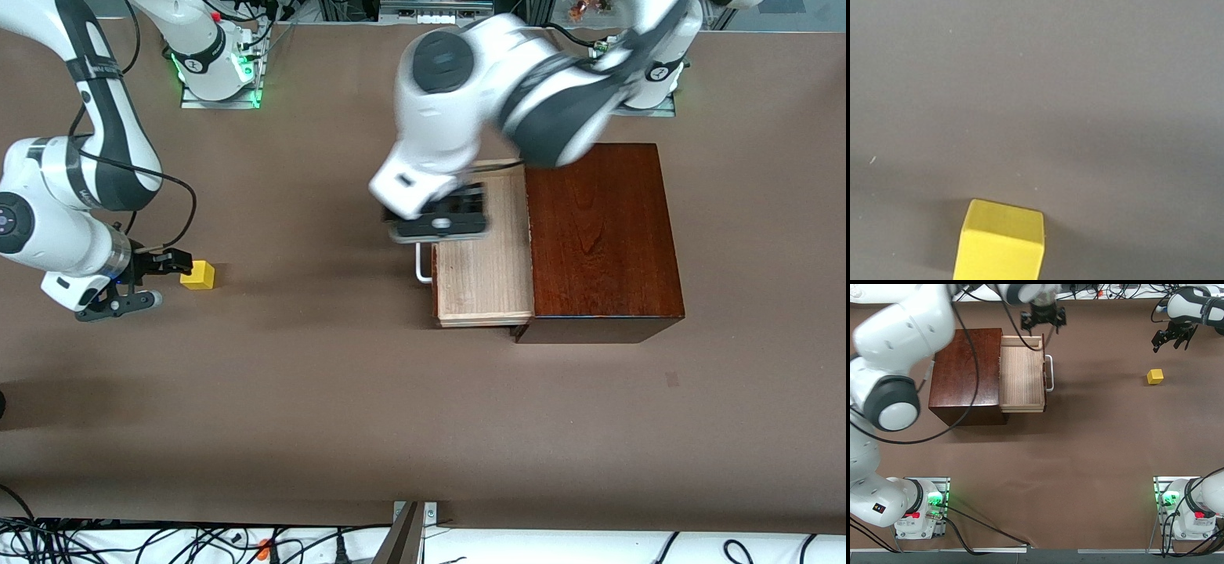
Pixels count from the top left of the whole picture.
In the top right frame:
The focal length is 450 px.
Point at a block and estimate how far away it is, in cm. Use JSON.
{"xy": [997, 257], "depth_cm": 26.2}
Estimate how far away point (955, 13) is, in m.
0.272
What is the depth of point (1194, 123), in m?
0.284
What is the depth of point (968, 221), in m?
0.271
